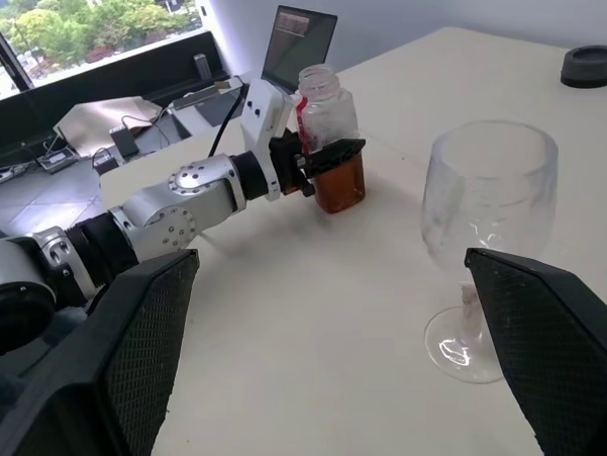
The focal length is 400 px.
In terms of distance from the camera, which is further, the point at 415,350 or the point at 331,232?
the point at 331,232

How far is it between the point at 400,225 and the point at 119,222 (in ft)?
0.89

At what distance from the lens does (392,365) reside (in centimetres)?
30.6

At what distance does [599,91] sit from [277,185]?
46.1 cm

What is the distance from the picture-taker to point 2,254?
28.2 centimetres

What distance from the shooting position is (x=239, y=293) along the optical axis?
394mm

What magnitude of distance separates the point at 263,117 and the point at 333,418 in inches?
9.62

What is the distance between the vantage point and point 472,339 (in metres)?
0.31

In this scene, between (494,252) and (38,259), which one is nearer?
(494,252)

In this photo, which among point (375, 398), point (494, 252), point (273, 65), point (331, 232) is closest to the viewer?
point (494, 252)

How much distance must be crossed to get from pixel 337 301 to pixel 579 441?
0.979 ft

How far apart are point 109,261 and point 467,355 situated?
0.29 metres

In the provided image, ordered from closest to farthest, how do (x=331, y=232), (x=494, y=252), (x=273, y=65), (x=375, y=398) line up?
(x=494, y=252) → (x=375, y=398) → (x=331, y=232) → (x=273, y=65)

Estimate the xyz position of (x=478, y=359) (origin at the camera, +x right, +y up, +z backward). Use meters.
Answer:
(0.128, -0.097, -0.295)

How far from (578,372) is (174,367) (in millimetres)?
74

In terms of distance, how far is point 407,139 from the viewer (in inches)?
20.95

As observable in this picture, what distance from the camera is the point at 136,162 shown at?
2.213ft

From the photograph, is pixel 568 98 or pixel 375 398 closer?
pixel 375 398

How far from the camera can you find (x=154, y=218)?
33.2cm

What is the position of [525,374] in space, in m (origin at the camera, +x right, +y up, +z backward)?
(0.044, -0.029, -0.080)

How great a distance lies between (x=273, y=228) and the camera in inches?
17.94

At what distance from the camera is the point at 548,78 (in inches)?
22.77

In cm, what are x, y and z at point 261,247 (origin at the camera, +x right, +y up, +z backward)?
(-4.7, -2.1, -43.6)
